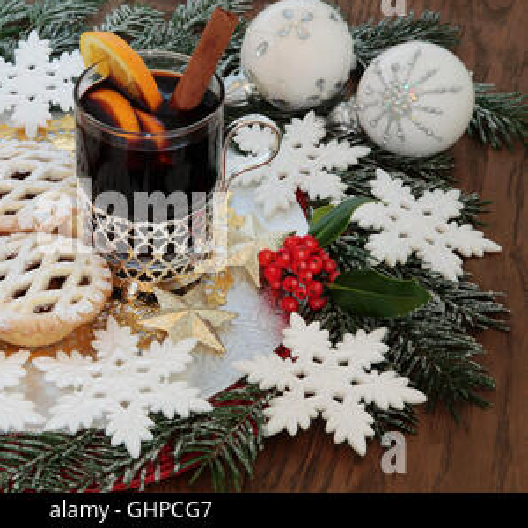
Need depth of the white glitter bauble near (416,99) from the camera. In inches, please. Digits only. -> 30.0
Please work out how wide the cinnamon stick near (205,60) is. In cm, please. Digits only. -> 1.2
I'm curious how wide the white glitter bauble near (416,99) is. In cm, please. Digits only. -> 6.1
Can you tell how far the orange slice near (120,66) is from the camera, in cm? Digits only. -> 67.5
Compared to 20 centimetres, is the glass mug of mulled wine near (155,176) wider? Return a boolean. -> false
